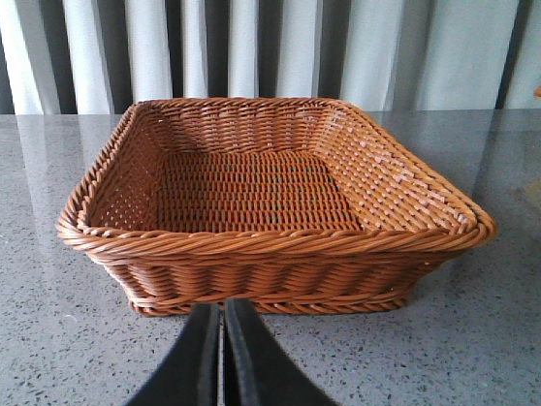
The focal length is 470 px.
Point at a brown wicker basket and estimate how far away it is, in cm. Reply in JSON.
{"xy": [285, 203], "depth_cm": 42.6}
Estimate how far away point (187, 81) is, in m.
0.74
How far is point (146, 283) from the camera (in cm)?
26.9
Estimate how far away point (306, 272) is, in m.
0.27
